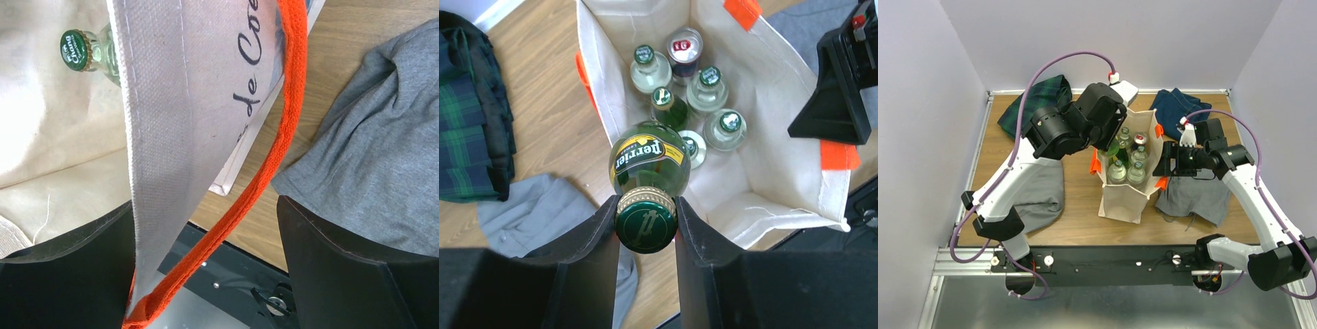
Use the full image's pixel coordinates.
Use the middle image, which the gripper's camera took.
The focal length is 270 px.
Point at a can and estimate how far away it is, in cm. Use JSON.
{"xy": [684, 48], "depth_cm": 39.0}
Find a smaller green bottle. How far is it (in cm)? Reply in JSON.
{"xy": [665, 105], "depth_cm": 33.8}
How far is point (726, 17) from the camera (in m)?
0.293
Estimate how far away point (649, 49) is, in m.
0.360
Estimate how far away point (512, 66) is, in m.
0.565
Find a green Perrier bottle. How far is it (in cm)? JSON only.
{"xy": [648, 161], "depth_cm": 16.6}
